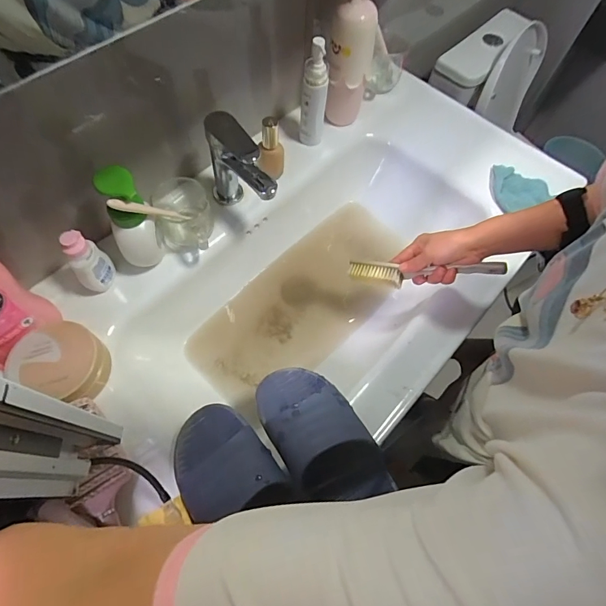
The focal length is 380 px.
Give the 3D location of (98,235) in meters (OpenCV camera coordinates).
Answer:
(-0.330, -0.109, 0.618)

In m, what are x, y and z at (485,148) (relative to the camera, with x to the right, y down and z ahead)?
(0.351, -0.297, 0.737)

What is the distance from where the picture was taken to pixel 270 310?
69.2cm

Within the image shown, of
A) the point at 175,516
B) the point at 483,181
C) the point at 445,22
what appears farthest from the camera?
the point at 445,22

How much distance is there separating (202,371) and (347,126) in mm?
538

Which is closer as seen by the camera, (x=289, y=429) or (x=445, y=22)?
(x=289, y=429)

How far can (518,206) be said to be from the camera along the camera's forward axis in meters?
0.67

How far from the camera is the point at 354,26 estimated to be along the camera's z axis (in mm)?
591

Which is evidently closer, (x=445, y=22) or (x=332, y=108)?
(x=332, y=108)

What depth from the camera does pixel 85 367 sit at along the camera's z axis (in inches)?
18.93

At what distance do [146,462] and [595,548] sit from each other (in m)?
0.48

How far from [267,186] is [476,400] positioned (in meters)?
0.40

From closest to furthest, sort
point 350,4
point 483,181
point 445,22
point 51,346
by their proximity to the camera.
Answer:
point 51,346
point 350,4
point 483,181
point 445,22

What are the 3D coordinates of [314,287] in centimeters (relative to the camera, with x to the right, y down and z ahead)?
(2.2, -3.0, 72.9)

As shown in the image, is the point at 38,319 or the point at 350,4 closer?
the point at 38,319

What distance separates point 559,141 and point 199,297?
157.1cm

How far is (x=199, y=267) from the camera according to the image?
24.41 inches

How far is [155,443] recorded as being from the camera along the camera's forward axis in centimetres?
48.6

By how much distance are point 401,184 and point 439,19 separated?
653 mm

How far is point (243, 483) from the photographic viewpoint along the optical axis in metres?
0.40

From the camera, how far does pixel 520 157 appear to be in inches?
28.16

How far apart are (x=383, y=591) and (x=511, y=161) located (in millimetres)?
776

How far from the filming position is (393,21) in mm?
1041
